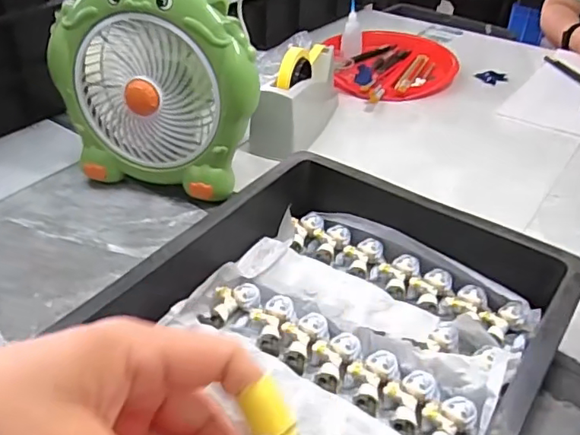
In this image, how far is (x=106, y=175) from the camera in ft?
2.20

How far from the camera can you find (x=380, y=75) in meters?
0.94

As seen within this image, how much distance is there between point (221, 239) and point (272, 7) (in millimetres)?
602

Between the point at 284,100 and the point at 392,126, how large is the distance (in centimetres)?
20.3

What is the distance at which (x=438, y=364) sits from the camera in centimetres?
45.6

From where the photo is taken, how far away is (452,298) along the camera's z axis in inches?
20.82

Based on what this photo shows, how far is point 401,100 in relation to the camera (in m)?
0.89

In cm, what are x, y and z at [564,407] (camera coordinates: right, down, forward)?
(23.1, 16.0, 46.9)

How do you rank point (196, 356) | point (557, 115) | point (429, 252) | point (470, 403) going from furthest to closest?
point (557, 115) → point (429, 252) → point (470, 403) → point (196, 356)

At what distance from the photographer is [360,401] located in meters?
0.45

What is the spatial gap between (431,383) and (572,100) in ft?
2.01

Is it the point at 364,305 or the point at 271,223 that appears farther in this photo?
the point at 271,223

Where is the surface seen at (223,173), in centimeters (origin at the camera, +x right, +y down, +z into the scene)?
(-8.0, -5.3, 64.7)

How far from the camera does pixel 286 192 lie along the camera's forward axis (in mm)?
587

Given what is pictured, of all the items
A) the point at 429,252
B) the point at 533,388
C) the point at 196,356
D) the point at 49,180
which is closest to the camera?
the point at 196,356

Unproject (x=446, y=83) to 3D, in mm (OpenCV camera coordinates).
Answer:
(261, -225, 919)

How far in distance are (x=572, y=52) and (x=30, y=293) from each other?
988 mm

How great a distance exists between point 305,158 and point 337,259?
114 millimetres

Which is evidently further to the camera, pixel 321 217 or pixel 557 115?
pixel 557 115

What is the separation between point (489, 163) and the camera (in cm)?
76.1

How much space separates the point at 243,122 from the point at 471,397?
36.7 centimetres

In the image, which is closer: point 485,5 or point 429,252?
point 429,252

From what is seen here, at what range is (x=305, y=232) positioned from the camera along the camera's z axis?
59.6 centimetres
